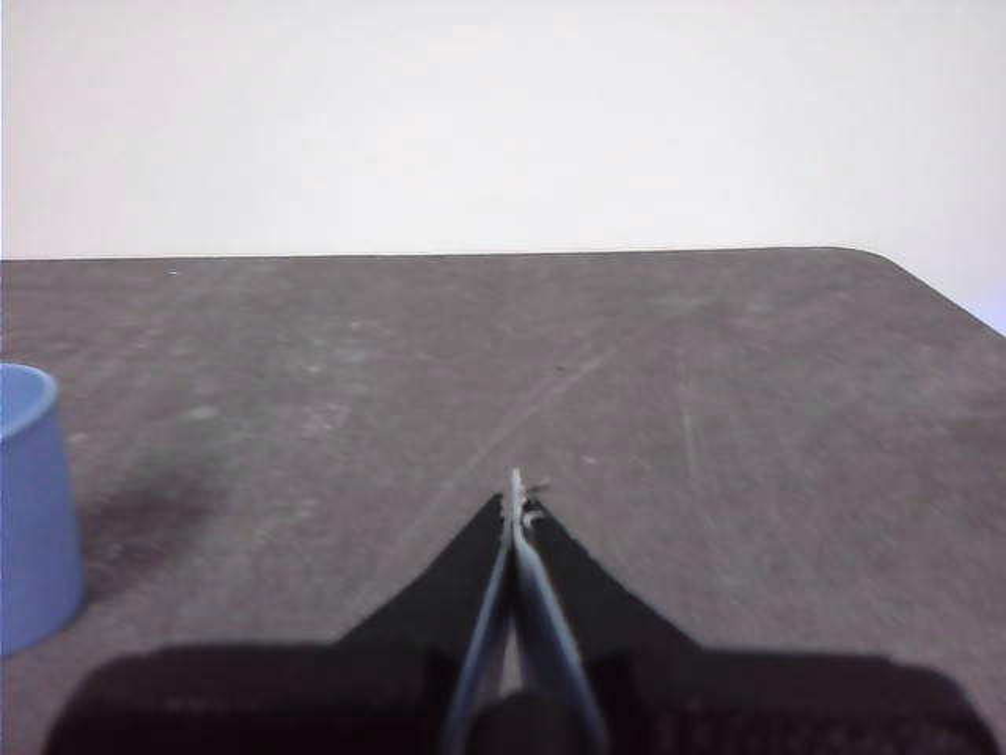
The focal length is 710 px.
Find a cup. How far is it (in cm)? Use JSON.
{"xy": [40, 541], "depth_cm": 28.0}
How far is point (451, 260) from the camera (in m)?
0.760
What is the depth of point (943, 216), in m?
0.779
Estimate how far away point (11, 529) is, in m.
0.266
